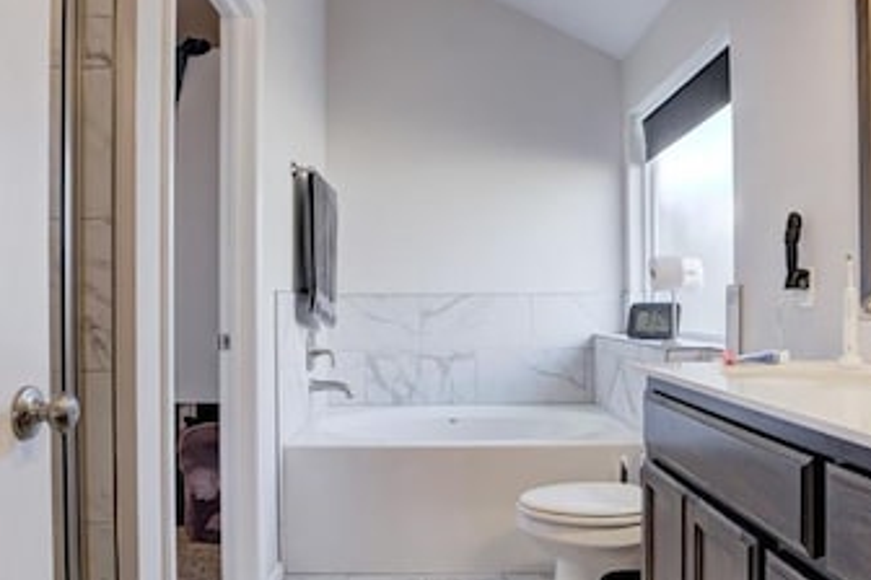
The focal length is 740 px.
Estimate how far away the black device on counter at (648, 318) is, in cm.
337.7
